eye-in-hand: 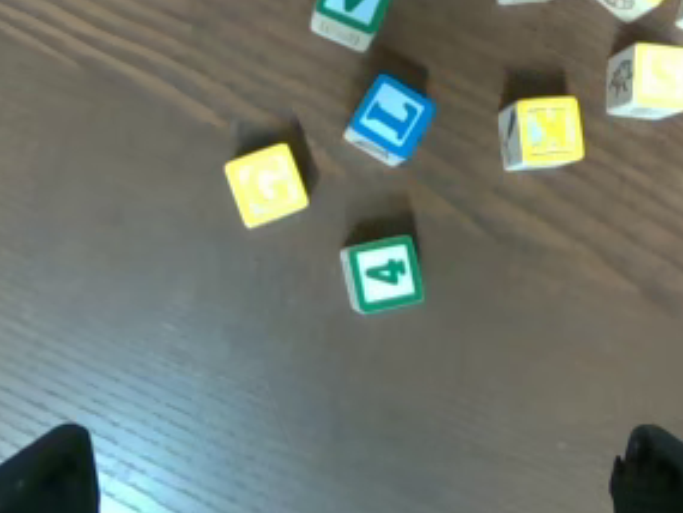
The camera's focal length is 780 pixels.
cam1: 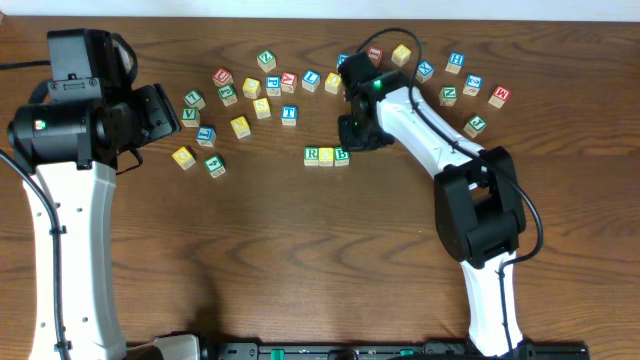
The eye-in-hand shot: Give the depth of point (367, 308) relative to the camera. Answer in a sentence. Point (367, 308) appears at a camera distance of 0.353 m.
